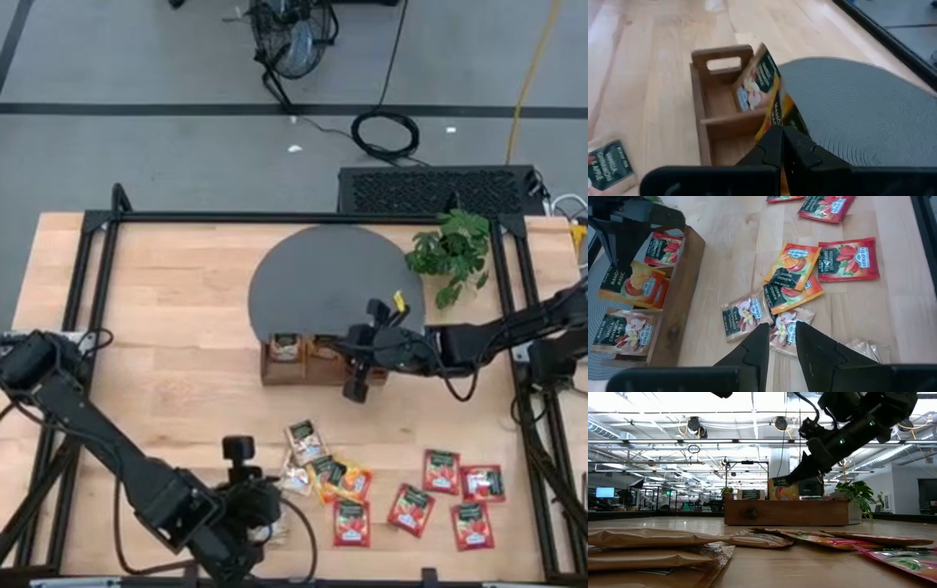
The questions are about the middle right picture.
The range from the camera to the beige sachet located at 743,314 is 0.26m.
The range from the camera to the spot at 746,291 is 0.28m.
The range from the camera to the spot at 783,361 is 0.23m.
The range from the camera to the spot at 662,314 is 0.26m.
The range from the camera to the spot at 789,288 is 0.25m.
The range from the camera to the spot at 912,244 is 0.23m.
